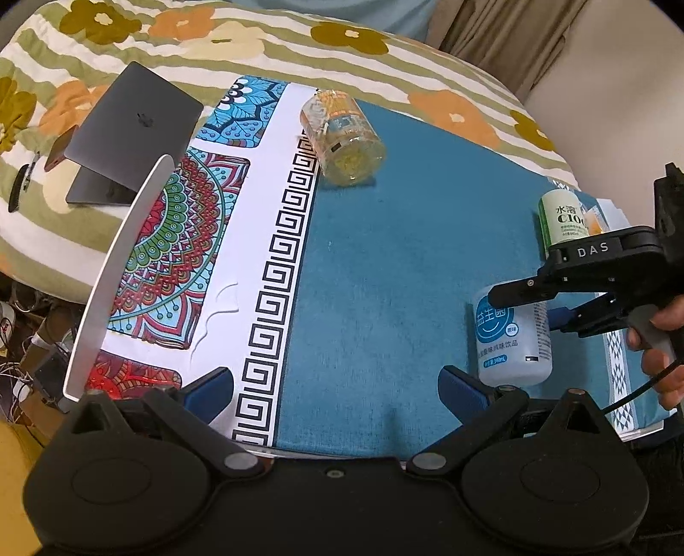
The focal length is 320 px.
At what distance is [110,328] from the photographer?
0.176m

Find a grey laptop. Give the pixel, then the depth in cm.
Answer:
(132,137), 40.2 cm

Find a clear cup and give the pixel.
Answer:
[342,139]

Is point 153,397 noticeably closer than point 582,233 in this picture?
Yes

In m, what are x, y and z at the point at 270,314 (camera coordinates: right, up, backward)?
(-0.045, -0.012, -0.219)

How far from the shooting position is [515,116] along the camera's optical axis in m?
0.865

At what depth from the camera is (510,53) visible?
988 millimetres

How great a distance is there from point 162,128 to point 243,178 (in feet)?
1.191

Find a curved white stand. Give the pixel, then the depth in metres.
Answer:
(119, 265), 0.182 metres

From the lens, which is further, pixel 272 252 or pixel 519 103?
pixel 519 103

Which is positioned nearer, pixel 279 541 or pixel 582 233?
pixel 279 541

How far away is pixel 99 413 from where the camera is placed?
0.073m

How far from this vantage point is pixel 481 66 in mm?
1078

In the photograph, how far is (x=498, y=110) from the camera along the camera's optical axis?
0.841 metres

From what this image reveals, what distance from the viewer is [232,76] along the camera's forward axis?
0.600 metres

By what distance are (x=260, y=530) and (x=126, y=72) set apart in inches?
27.19

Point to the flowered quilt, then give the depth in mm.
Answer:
(256, 38), 674 mm

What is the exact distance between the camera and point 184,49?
0.622m

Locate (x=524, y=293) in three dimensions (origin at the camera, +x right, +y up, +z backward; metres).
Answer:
(0.124, 0.003, -0.185)

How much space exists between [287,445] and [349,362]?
72mm

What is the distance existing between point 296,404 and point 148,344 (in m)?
0.106
